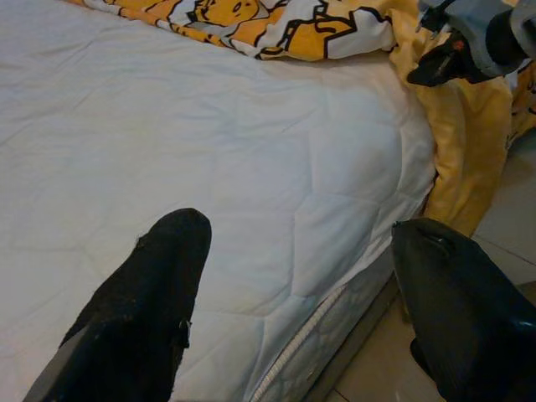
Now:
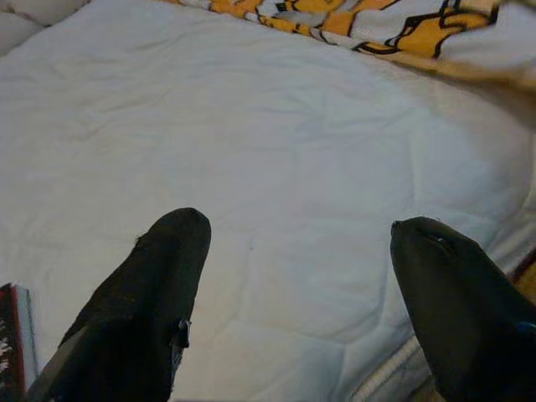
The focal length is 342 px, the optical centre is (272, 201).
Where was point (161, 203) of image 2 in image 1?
[86, 211]
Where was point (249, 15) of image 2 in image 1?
[161, 23]
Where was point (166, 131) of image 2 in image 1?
[84, 140]
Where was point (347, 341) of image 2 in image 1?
[265, 313]
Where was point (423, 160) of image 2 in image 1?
[319, 156]
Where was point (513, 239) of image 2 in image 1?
[394, 215]
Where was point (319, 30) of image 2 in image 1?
[229, 39]
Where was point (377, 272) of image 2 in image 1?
[286, 253]
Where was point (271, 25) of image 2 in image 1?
[184, 33]
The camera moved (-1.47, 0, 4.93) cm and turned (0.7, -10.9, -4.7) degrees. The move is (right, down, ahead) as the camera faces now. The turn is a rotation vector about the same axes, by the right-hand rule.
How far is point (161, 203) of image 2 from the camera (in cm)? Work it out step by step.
In image 1: (86, 211)
Lens distortion: small
Corrected for the turn = (86, 211) rotated by (-0.7, 10.9, 4.7) degrees = (163, 203)
Disparity in x = 163 − 161 = 2 px, too small to triangulate
Estimated depth ≈ 40.1 cm
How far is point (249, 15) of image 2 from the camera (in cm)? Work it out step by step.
In image 1: (161, 23)
Lens distortion: small
Corrected for the turn = (161, 23) rotated by (-0.7, 10.9, 4.7) degrees = (244, 29)
Disparity in y = 29 − 15 = 14 px
Pixels from centre = 29 − 201 = -172 px
Depth = (focal length × move down − pixels from centre × move ahead) / disparity = (342 × 0 − (-172) × 4.93) / 14 = (0 − (-847.96)) / 14 = 847.96 / 14 = 60.6 cm
